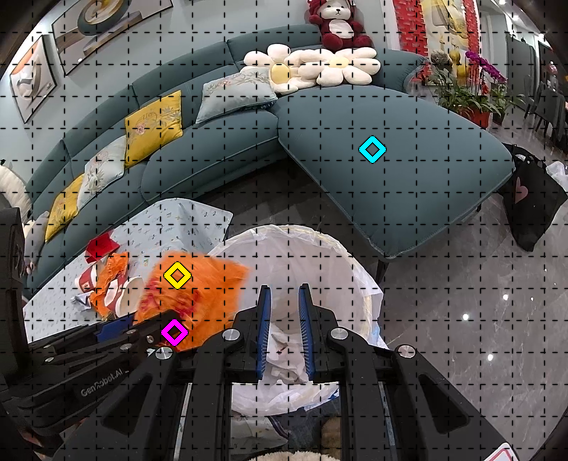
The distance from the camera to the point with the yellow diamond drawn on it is 15.5 centimetres.
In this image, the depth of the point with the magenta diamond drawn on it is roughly 13.1 centimetres.
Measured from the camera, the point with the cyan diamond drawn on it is 51.7 centimetres away.
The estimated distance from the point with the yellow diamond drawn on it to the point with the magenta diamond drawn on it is 4.5 centimetres.
